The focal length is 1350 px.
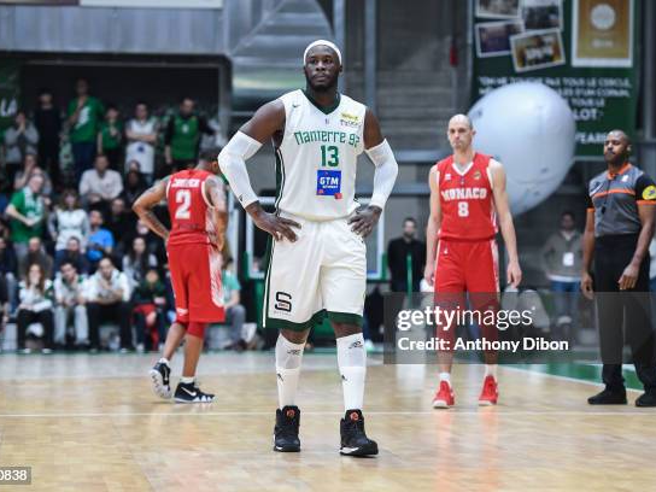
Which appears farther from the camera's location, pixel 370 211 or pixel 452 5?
pixel 452 5

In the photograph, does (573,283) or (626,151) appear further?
(573,283)

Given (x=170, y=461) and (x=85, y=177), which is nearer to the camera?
(x=170, y=461)

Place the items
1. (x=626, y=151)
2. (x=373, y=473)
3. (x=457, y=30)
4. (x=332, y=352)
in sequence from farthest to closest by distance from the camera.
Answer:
1. (x=457, y=30)
2. (x=332, y=352)
3. (x=626, y=151)
4. (x=373, y=473)

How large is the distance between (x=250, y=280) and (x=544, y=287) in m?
4.71

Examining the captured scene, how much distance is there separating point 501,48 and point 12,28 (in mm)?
7500

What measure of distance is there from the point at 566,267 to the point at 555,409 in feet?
33.3

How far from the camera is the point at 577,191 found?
22096 millimetres

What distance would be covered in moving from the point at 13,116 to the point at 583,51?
9.47 m

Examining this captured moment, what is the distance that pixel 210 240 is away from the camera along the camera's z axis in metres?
10.7

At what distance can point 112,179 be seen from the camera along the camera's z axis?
20.3m

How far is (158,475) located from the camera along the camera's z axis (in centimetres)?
623

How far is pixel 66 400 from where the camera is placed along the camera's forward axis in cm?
1026

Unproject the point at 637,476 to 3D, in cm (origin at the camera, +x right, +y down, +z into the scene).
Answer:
(145, 108, 633)

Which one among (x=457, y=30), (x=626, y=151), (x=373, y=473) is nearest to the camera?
(x=373, y=473)

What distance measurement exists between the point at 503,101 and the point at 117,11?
21.7 ft

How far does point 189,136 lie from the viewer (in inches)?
821

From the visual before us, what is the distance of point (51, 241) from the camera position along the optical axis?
19640 mm

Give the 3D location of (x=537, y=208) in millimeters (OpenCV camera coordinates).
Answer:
(3435, -624, 22185)

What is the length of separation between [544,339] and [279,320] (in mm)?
12250

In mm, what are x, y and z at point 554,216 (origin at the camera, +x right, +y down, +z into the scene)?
(3720, -486, 22234)

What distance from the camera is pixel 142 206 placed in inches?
426

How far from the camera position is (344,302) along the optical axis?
7173 mm
